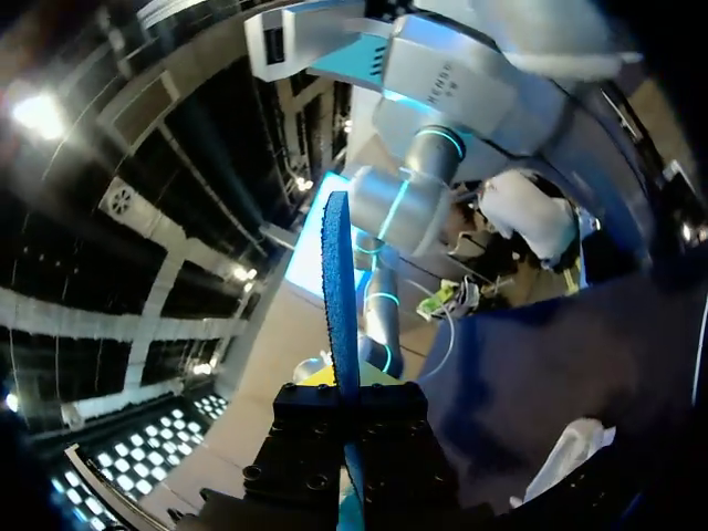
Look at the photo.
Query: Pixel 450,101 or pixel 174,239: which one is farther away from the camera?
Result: pixel 174,239
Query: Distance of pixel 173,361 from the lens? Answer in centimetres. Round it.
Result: 439 cm
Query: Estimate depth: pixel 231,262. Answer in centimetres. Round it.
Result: 559 cm
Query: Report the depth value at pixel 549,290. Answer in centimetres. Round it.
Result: 123 cm
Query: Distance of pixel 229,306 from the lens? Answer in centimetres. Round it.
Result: 608 cm
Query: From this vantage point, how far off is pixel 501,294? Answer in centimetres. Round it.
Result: 177 cm
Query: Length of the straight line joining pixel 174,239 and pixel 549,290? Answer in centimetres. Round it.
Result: 550 cm
